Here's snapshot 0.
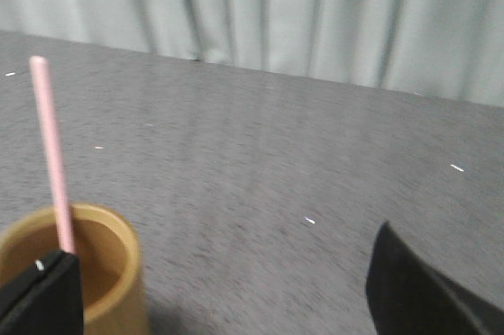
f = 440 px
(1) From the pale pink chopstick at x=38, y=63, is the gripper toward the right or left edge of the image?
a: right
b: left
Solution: a
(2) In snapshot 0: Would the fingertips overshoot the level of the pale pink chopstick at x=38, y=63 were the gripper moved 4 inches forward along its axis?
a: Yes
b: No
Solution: b
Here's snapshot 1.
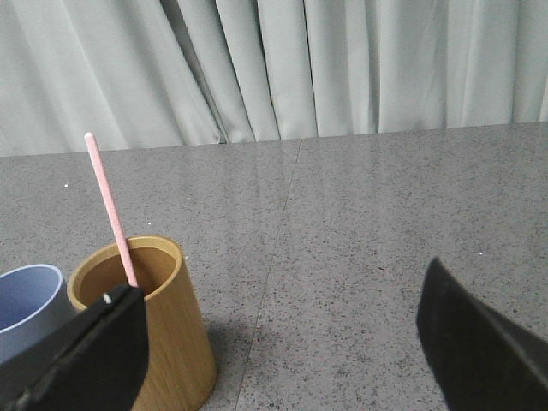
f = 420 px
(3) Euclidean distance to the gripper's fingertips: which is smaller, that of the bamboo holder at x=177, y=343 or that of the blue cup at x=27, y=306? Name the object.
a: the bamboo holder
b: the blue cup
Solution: a
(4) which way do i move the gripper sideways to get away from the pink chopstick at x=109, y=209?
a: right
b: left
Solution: a
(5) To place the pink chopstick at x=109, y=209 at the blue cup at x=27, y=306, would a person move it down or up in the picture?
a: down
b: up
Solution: a
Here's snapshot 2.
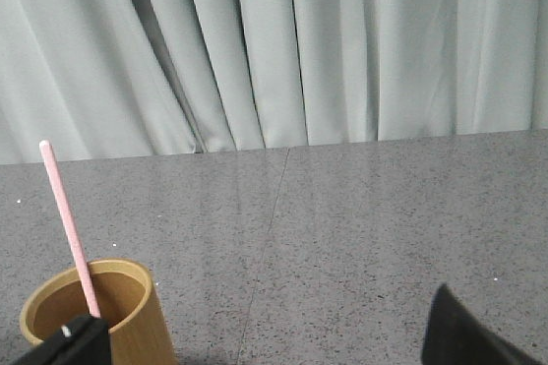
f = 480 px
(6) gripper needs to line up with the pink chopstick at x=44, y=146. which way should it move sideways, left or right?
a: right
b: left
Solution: b
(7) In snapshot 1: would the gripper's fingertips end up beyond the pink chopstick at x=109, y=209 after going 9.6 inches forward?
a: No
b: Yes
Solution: b
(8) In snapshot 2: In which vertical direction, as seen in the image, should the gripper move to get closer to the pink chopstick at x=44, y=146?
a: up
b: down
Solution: a
